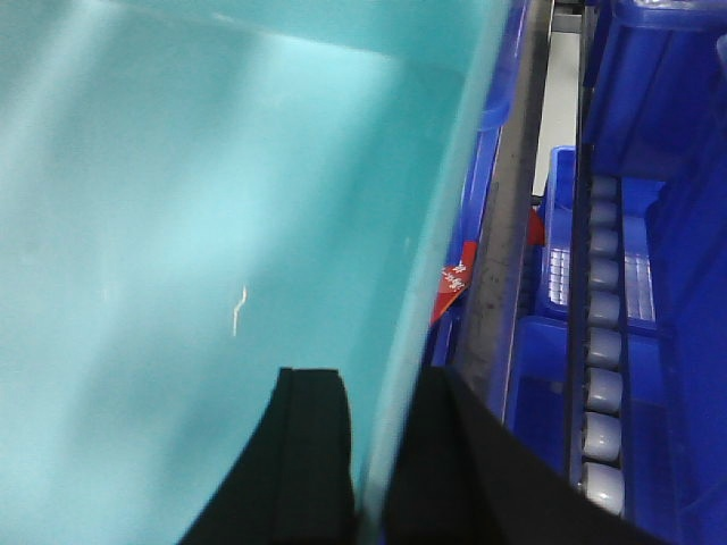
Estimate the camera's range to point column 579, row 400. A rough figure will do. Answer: 40 centimeters
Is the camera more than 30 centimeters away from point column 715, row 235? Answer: yes
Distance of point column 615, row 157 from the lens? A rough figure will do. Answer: 54 centimeters
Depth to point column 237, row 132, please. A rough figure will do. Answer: 22 centimeters
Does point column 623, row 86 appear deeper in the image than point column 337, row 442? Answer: yes
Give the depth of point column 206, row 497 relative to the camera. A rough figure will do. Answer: 20 centimeters
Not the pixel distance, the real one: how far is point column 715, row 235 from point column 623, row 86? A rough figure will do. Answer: 16 centimeters
